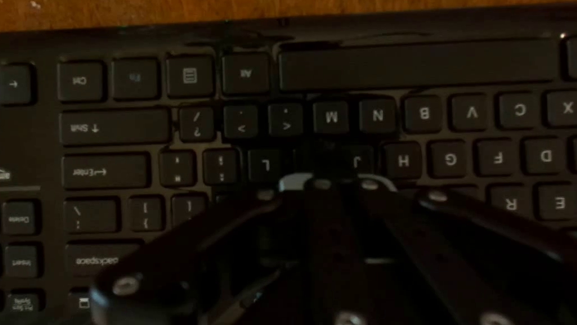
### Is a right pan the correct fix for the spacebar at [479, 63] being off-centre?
yes

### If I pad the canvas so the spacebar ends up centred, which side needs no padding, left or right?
left

